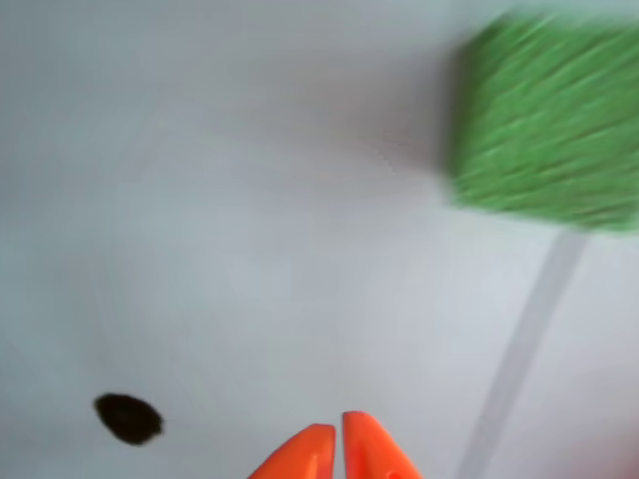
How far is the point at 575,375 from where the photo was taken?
151mm

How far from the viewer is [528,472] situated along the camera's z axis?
16.6cm

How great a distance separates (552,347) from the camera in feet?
0.49

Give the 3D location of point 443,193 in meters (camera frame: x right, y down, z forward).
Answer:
(0.039, -0.014, 0.136)

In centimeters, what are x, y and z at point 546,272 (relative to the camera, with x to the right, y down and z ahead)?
(7.3, 1.1, 14.1)

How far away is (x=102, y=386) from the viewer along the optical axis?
0.17m

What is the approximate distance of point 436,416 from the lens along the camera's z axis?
0.529ft

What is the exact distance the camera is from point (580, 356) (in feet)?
0.49

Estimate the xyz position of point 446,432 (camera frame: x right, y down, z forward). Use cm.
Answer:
(4.8, 7.2, 16.3)

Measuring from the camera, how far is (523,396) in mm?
156

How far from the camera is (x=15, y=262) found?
0.521 feet

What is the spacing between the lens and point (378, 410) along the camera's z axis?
16.3 cm
